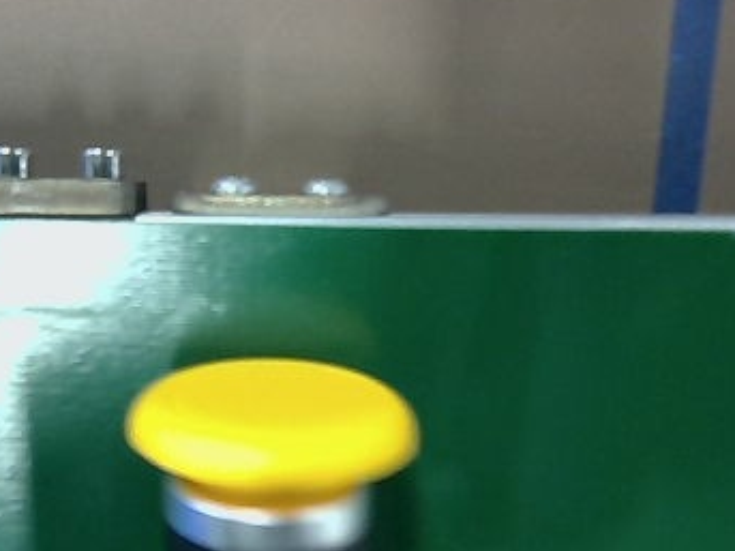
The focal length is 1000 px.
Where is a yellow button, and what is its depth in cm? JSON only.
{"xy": [264, 434], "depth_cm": 14.5}
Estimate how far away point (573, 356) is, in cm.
17.7
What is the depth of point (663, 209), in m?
0.227
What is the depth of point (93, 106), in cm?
22.5
